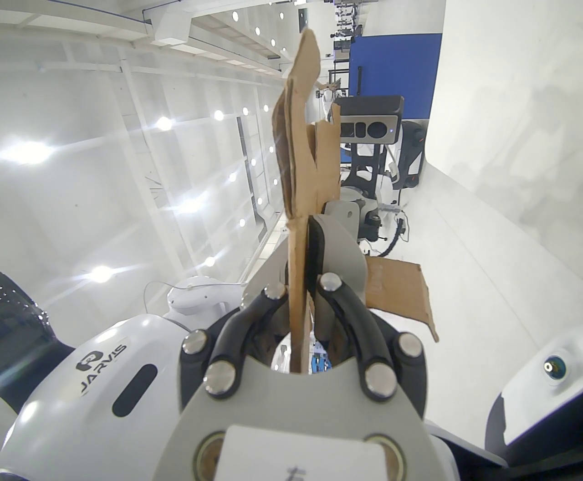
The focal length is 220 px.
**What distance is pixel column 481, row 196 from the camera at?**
About 321 millimeters.

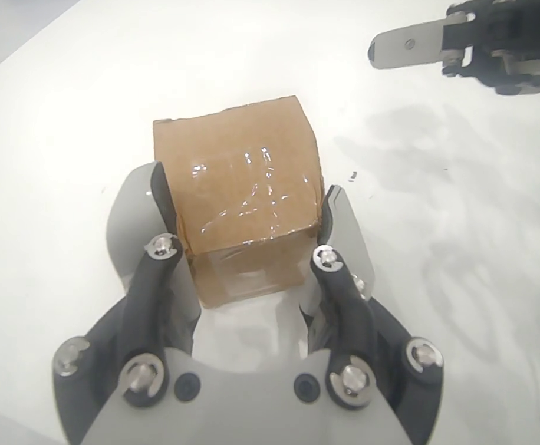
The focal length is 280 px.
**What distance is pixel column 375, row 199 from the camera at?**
About 225 millimeters.

